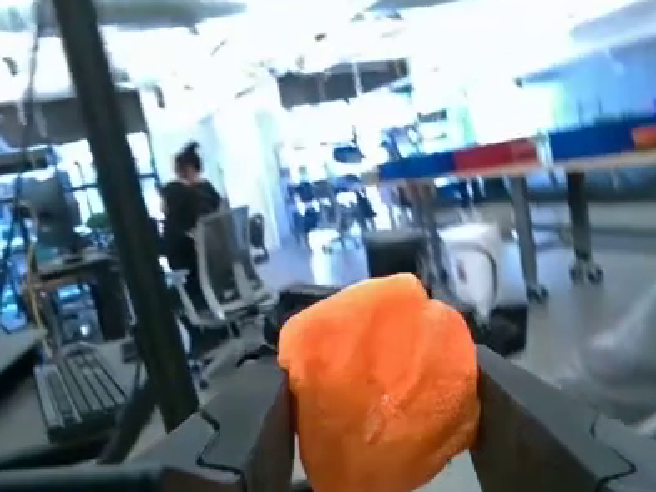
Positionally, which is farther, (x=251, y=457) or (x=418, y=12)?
(x=418, y=12)

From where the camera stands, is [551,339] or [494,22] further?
[494,22]

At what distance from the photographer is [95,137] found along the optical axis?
0.51m

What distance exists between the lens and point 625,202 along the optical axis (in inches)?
133.53

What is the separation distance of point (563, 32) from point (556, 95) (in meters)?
0.50

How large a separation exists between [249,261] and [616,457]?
346.3 centimetres

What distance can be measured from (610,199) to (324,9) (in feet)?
8.57

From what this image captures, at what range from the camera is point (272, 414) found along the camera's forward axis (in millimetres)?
74

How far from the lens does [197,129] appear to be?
16.513ft

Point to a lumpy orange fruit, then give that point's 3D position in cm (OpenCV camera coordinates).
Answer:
(378,382), at (0.8, 2.3, 9.1)

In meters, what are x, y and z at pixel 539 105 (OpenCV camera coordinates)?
(1.806, -1.190, 4.632)

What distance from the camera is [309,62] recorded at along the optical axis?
511.8 centimetres

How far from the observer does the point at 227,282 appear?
3340mm

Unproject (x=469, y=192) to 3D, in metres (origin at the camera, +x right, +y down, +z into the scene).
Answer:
(1.088, -0.405, 4.161)

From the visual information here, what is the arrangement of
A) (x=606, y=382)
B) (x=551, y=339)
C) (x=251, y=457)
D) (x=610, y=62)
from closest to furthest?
(x=251, y=457) < (x=606, y=382) < (x=551, y=339) < (x=610, y=62)

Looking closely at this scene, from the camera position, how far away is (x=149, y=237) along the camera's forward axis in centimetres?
52.7

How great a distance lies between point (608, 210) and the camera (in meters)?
3.46

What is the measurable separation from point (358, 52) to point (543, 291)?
2.85 m
